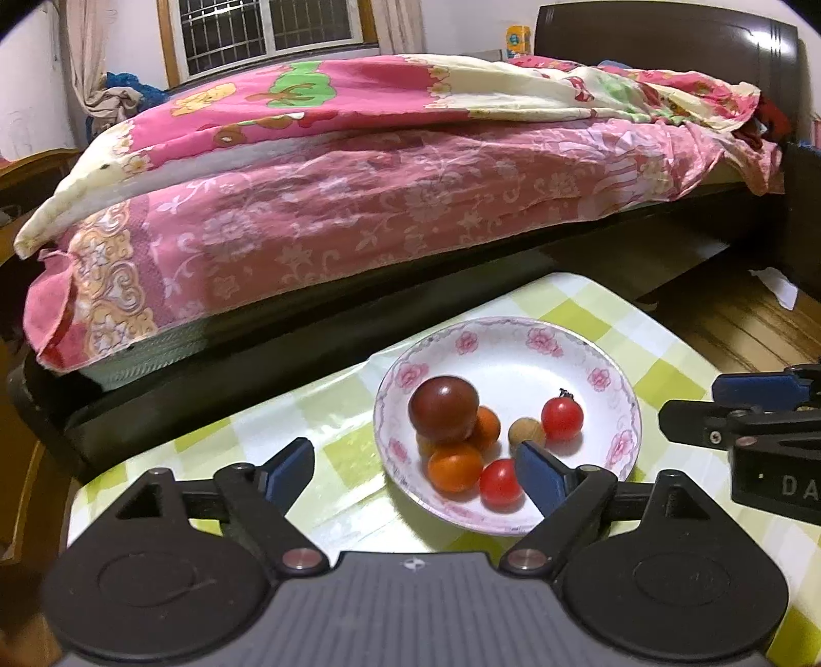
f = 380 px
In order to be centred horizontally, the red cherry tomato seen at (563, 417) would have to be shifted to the left.
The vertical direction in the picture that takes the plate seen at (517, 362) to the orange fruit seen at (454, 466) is down.
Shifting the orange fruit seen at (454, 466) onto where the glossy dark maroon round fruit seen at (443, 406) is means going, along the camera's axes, 0.007 m left, 0.036 m up and 0.001 m back.
